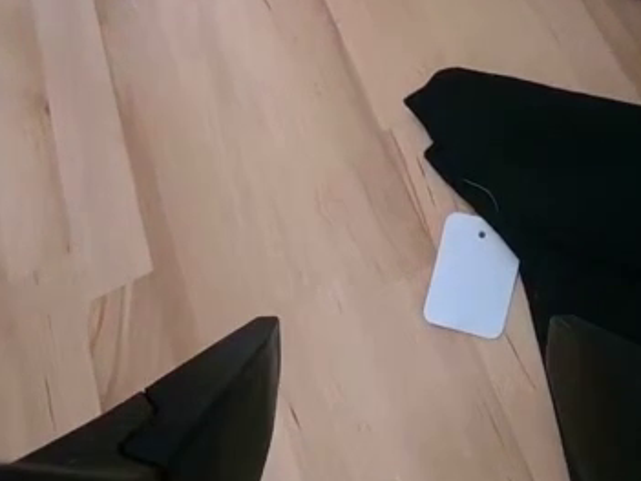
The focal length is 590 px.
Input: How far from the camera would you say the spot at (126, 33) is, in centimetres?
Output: 38.4 cm
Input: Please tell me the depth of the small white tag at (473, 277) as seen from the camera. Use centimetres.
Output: 25.9 cm
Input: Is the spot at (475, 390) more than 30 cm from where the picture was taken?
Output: no
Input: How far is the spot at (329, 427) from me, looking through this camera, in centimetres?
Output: 26.5 cm
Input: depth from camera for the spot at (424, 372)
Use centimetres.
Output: 25.6 cm
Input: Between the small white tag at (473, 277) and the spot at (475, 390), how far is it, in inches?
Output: 1.9 in
